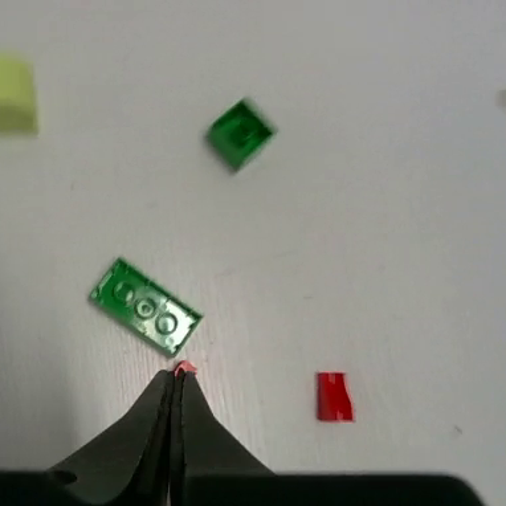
1. For this image, determine the depth of the green brick near x=139, y=303.
12.8 in
2. Need the green brick near x=139, y=303's length.
2.5 in
3. Let's figure out how wide the green brick near x=139, y=303 is.
1.2 in
